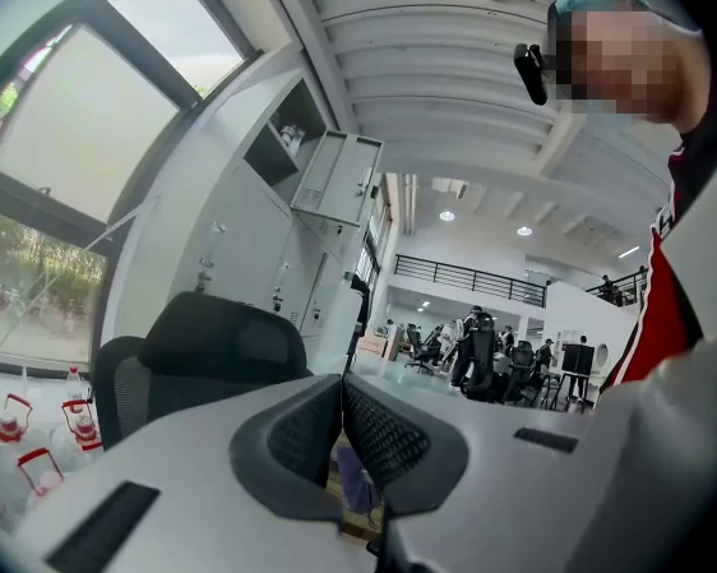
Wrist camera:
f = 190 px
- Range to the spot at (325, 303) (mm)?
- Maybe 1122 mm.
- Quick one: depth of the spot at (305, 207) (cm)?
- About 65.2 cm from the camera.
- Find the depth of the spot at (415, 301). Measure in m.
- Looks like 6.395 m.
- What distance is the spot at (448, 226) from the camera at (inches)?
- 240.4 in.
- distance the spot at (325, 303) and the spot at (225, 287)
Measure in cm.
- I get 69.6 cm.
